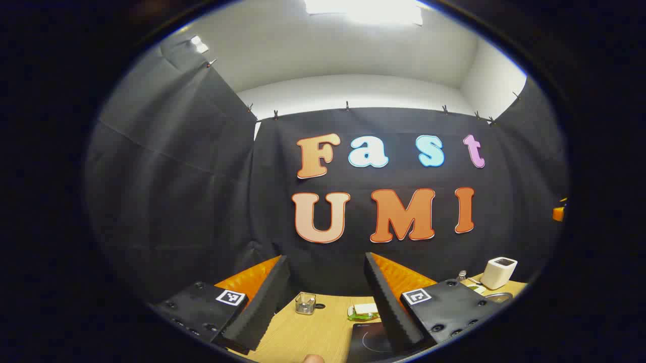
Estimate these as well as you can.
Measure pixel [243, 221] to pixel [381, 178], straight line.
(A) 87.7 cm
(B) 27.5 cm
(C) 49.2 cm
(A) 87.7 cm
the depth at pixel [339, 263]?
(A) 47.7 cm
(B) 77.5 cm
(B) 77.5 cm
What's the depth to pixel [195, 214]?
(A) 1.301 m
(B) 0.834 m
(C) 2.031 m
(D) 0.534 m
(D) 0.534 m
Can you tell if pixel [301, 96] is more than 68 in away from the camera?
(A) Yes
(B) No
(A) Yes
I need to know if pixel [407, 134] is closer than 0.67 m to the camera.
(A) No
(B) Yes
(A) No
